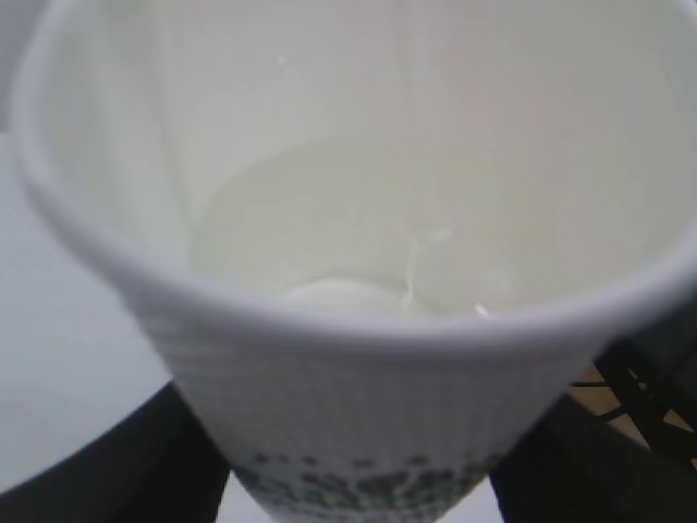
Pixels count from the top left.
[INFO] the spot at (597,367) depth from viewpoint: 38 centimeters.
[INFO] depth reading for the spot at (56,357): 39 centimeters.
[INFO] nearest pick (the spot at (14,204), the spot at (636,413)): The spot at (636,413).
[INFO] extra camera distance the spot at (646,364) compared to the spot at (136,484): 28 centimeters.
